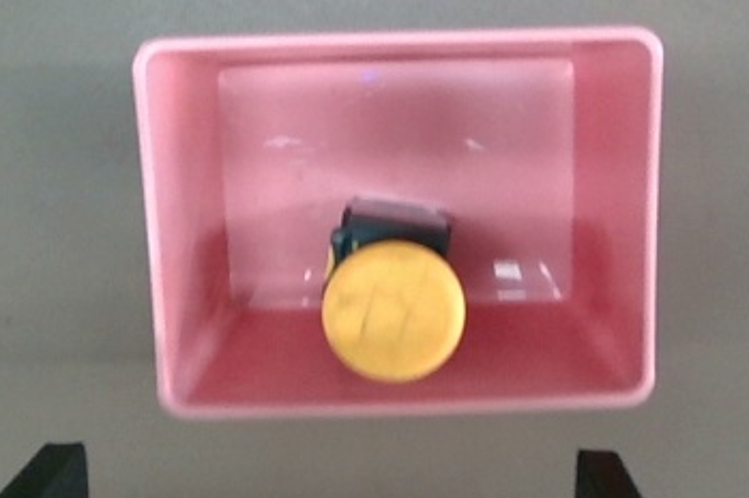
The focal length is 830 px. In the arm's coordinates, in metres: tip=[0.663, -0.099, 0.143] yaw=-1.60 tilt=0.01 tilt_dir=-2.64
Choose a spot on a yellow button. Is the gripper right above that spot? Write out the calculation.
Yellow button: at (393, 314)
Going straight down, the gripper lands at: (350, 357)
Gap right in the picture ≈ 0.012 m
Gap up in the picture ≈ 0.011 m
Picture right, in the arm's axes = (cos(yaw), sin(yaw)) = (cos(-1.60), sin(-1.60)) = (-0.029, -1.000)
Picture up, in the arm's axes = (-sin(yaw), cos(yaw)) = (1.000, -0.029)
Move = gap right · picture right + gap up · picture up = 0.012 · (-0.029, -1.000) + 0.011 · (1.000, -0.029) = (0.011, -0.012) m
Goal = tip + move = (0.663, -0.099) + (0.011, -0.012) = (0.674, -0.111) m
Distance to move = √(0.011² + (-0.012)²) = 0.016 m
Lined up (within 0.02 m)? 0.016 < 0.02, so yes
